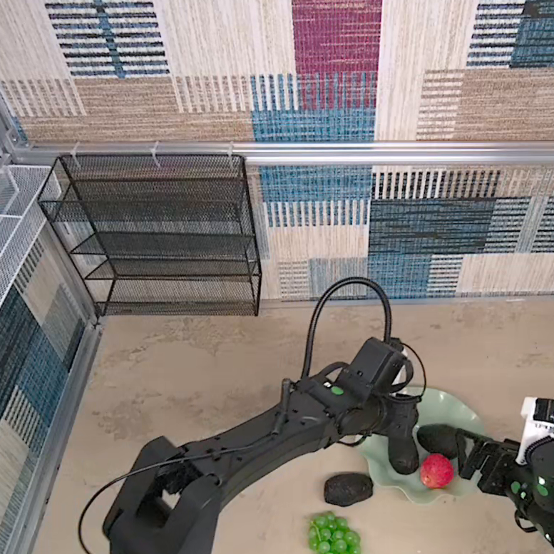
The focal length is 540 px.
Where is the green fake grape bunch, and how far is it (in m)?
(334, 542), 0.839 m
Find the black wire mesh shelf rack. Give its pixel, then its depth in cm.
(148, 234), 112.3 cm
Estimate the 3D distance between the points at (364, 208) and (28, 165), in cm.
61.7
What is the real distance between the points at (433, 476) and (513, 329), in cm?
44.7
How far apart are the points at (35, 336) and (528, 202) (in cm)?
101.2
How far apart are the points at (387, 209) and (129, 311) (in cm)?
62.0
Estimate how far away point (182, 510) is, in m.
0.481
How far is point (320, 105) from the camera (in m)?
0.918
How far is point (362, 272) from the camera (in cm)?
122.3
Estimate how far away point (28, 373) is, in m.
1.025
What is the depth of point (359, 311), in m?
1.241
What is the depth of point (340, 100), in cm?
91.1
